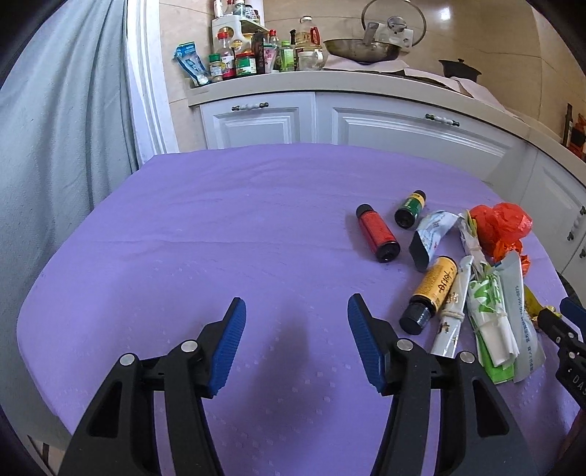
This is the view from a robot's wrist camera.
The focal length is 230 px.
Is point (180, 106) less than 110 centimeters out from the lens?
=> yes
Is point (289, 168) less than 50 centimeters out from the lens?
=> yes
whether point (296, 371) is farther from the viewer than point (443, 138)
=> no
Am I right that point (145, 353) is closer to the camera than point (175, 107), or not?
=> yes
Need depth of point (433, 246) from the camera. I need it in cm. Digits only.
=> 17.6
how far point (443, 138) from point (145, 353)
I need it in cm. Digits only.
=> 82.5
